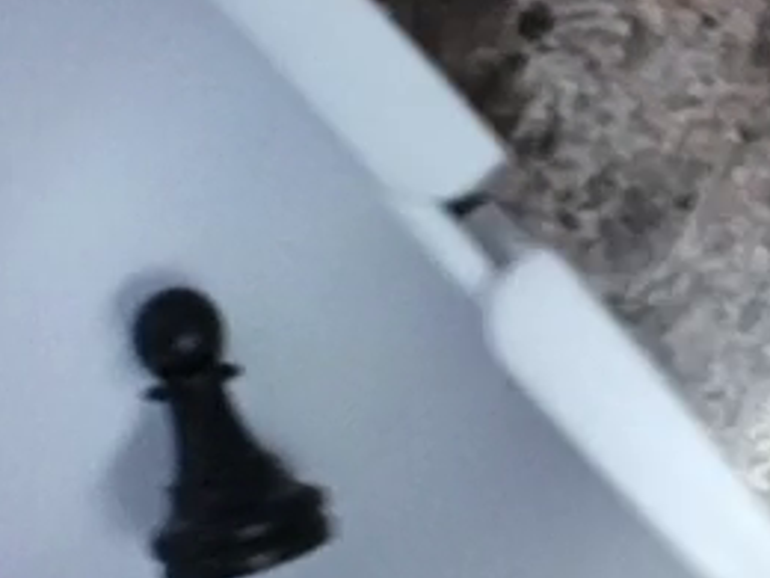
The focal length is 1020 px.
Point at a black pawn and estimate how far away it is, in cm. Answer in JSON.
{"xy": [211, 460], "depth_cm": 8.9}
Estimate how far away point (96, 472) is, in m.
0.09
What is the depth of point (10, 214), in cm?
8.5
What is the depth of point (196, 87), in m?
0.08
